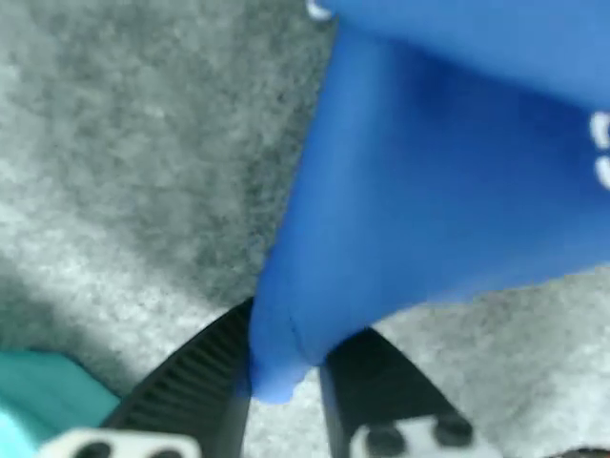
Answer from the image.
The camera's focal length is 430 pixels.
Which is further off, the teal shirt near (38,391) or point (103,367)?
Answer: Point (103,367)
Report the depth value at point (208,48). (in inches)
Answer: 3.4 in
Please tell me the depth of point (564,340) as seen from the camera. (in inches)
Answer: 5.8 in
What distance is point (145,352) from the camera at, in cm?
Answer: 12.6 cm
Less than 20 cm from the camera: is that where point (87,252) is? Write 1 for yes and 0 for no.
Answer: 1
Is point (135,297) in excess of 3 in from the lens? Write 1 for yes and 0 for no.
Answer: 1
